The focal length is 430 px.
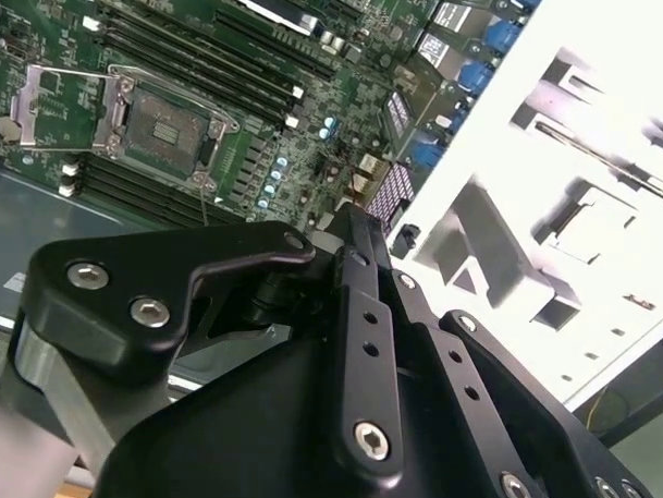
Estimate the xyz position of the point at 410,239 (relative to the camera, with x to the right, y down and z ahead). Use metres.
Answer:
(0.038, -0.005, 0.209)

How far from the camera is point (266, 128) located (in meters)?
0.33

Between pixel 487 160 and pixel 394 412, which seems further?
pixel 487 160

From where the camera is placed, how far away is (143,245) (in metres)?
0.08

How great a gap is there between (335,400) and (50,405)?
5.1 centimetres

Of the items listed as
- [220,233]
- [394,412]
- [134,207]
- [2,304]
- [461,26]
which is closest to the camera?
[394,412]

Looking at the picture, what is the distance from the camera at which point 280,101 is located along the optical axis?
322 mm

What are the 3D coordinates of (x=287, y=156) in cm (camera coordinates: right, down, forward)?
(-3.5, -7.4, 34.6)

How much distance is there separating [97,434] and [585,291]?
18.52 inches

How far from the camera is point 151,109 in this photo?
12.83 inches

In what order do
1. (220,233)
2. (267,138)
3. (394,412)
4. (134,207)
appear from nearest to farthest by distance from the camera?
1. (394,412)
2. (220,233)
3. (267,138)
4. (134,207)

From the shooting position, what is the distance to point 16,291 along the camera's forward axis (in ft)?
0.90

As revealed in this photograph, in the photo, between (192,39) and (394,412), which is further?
(192,39)

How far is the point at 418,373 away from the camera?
3.70 inches

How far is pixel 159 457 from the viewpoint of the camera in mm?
54

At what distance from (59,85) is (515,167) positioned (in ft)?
1.20

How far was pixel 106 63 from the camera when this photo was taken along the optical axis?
12.32 inches

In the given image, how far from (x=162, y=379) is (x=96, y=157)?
33.6 cm

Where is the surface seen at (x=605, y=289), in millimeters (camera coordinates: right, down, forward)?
(274, 40, 430)

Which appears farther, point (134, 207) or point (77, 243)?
point (134, 207)

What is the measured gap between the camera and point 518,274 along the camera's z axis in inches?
10.03

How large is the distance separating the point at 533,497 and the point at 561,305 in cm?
38.7

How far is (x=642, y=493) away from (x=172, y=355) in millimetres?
89
